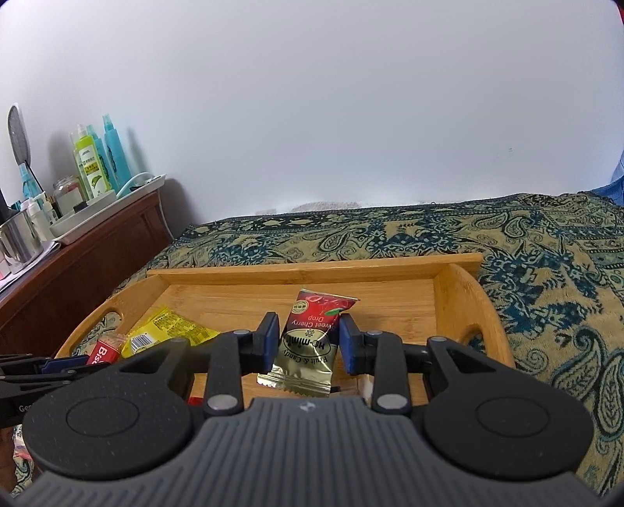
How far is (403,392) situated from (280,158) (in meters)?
0.49

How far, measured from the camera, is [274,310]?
0.25m

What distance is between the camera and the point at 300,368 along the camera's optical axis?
0.411 ft

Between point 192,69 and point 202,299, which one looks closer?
point 202,299

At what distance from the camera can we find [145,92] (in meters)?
0.51

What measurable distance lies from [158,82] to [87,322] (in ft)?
1.65

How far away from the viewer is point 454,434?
4.3cm

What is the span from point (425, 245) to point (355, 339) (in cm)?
22.8

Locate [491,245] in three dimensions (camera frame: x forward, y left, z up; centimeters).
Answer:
(26.2, -19.2, 0.3)

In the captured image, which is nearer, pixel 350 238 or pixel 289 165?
pixel 350 238

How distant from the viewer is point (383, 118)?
420mm

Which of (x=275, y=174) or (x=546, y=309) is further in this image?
(x=275, y=174)

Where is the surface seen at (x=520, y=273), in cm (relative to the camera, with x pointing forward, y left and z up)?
(21.0, -18.9, -2.2)

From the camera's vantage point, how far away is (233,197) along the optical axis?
22.86 inches

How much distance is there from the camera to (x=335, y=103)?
0.43 m

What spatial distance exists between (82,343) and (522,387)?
353 millimetres

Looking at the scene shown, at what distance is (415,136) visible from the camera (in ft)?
1.38

